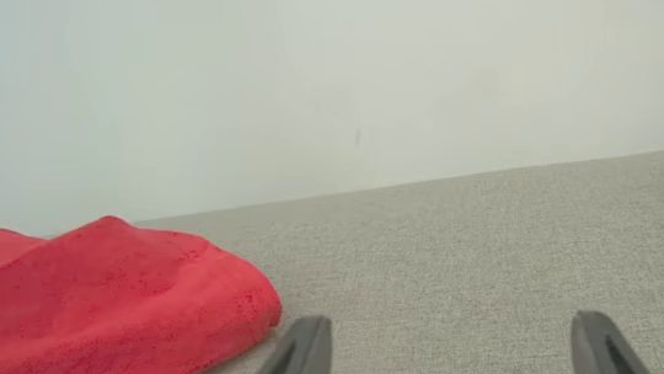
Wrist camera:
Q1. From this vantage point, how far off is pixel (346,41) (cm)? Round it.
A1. About 60 cm

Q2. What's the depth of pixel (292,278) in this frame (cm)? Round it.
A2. About 35 cm

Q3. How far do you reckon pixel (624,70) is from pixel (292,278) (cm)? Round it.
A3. About 39 cm

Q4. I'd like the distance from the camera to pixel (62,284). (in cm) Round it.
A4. About 28 cm

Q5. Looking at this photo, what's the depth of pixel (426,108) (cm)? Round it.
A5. About 60 cm

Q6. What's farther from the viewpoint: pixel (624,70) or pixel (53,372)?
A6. Pixel (624,70)

